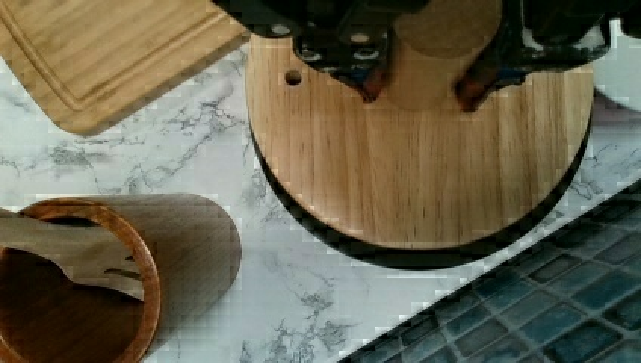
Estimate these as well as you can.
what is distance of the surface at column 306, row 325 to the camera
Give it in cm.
35.5

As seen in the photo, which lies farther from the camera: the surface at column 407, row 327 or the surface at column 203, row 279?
surface at column 407, row 327

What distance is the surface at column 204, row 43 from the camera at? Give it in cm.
34.3

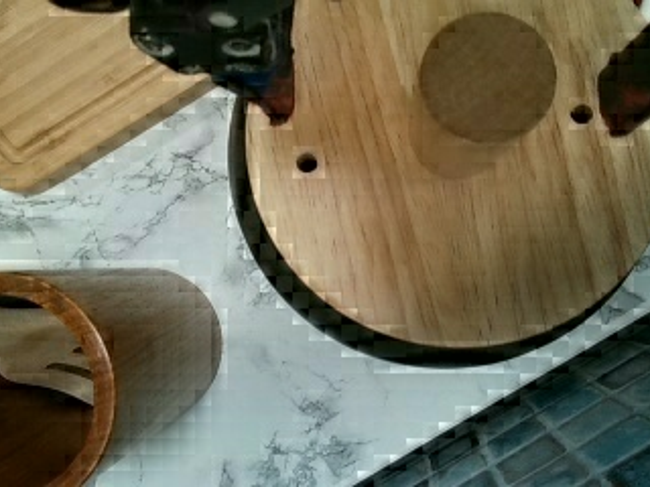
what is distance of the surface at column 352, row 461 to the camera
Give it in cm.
36.5

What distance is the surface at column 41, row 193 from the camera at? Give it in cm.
38.6

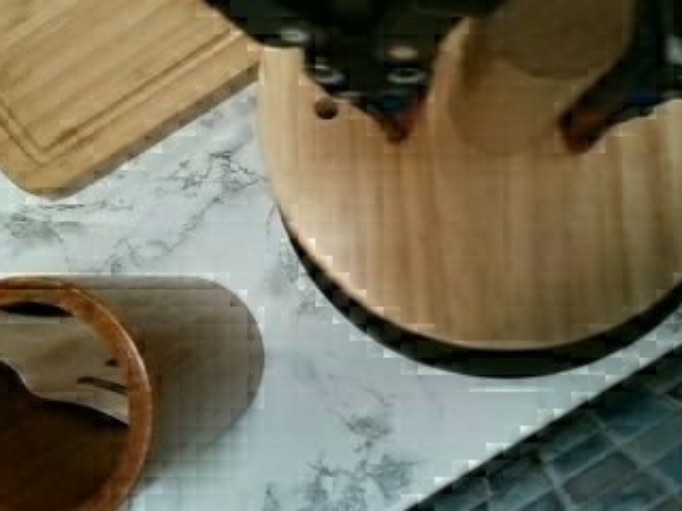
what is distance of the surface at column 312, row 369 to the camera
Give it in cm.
36.4

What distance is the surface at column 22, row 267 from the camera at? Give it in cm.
38.8

